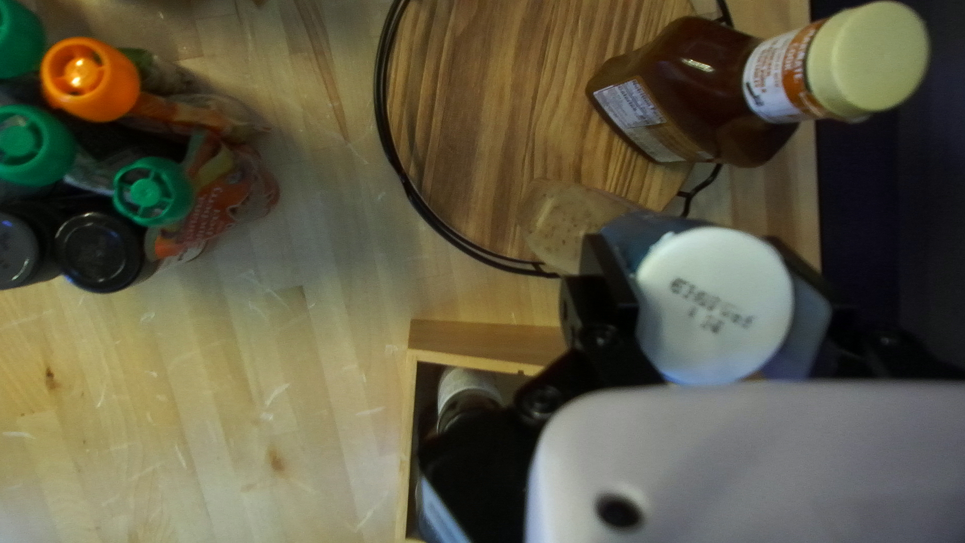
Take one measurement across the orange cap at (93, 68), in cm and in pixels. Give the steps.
Real size ≈ 3.2 cm
Opposite edges: (75, 115), (104, 43)
Size in the image = √((104 - 75)² + (115 - 43)²) = 78 px
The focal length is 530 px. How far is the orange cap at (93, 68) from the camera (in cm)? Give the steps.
Distance = focal length · real size / size in the image = 530 · 3.2 / 78 = 21.7 cm
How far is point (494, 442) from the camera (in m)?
0.11
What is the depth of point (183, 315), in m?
0.39
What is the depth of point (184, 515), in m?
0.42
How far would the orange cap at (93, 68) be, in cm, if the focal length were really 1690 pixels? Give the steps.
Distance = focal length · real size / size in the image = 1690 · 3.2 / 78 = 69.3 cm
